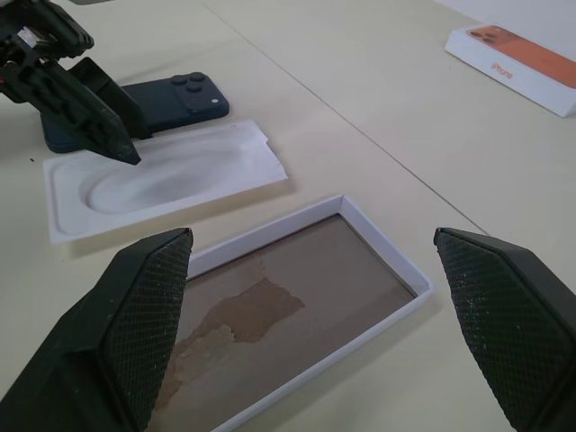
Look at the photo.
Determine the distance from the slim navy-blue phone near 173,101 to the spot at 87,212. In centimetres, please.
It's about 14.9 centimetres.
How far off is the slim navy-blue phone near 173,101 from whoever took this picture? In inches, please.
About 13.0 inches from the camera.
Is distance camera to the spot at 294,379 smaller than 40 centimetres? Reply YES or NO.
YES.
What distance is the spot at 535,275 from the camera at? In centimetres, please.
6.7 centimetres.
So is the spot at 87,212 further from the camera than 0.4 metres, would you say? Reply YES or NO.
NO.
